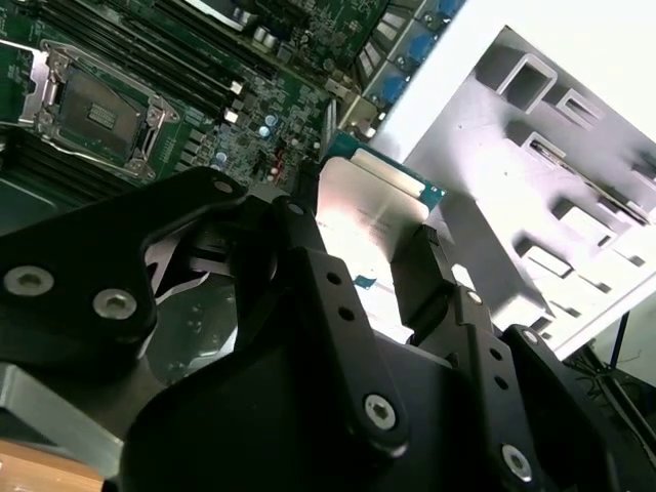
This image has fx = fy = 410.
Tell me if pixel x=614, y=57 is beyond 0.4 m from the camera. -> no
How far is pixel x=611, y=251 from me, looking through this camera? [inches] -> about 15.4 in
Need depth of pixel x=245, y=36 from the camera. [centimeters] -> about 22.0 cm
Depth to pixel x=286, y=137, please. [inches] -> about 12.4 in
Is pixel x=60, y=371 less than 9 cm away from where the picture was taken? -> yes
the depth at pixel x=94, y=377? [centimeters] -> about 6.3 cm
